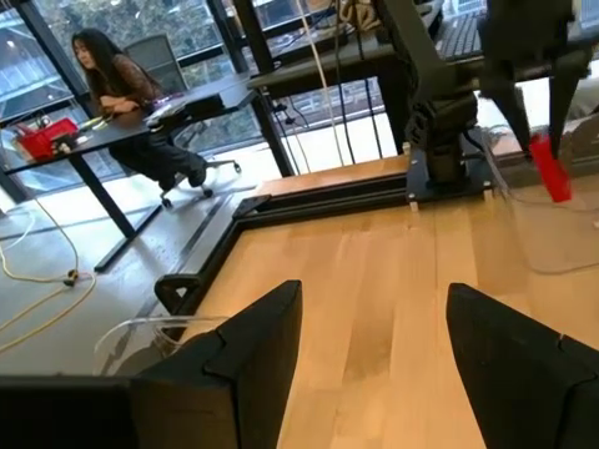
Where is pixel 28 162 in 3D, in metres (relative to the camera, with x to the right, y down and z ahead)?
(-1.520, -0.347, 2.404)

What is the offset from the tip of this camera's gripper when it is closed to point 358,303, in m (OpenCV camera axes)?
(0.052, 0.076, 0.376)

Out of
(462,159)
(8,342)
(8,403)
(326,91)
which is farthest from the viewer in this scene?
(8,342)

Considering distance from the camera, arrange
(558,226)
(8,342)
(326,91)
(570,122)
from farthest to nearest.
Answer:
(8,342) > (326,91) > (570,122) > (558,226)

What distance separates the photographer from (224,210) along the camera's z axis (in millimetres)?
2886

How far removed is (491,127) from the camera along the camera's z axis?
1.753ft

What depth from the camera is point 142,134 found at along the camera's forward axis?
1953 millimetres

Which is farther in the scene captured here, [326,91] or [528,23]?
[326,91]

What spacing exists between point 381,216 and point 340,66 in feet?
1.593

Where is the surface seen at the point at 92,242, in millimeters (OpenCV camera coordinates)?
(-1552, 138, 3189)

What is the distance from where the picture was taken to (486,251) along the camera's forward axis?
1.560ft

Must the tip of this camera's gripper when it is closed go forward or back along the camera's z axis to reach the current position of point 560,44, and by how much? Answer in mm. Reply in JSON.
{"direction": "forward", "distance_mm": 193}

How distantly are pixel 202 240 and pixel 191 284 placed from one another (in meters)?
2.082

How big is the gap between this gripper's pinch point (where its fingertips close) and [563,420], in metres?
0.057

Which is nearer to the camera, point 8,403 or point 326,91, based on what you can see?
point 8,403

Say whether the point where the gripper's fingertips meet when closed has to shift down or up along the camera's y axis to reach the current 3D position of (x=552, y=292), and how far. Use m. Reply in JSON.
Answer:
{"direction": "down", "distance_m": 0.050}

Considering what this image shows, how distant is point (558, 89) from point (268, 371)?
13.81 inches

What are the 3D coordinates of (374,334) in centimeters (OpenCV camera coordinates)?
(8.3, 12.1, 43.5)

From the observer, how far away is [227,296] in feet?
1.938

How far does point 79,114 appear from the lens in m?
3.791

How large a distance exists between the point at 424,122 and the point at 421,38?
0.353ft

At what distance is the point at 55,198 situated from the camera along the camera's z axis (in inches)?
167.35

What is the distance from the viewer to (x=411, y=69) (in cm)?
53.3

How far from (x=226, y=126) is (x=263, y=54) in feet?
8.109

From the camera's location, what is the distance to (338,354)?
0.431 meters

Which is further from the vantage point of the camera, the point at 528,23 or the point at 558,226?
the point at 558,226

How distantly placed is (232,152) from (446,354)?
11.115 feet
